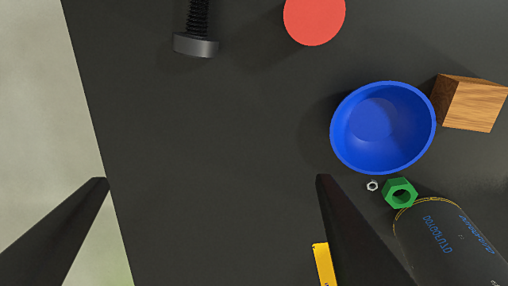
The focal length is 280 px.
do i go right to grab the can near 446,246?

Yes

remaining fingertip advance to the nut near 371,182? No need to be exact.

Roughly 111 mm.

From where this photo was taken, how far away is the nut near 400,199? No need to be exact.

It's 278 mm away.

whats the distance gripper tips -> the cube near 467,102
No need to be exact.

The fingertips are 200 mm from the cube near 467,102.

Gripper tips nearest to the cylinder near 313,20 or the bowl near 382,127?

Should be the cylinder.

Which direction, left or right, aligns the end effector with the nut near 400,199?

From what I can see, right.

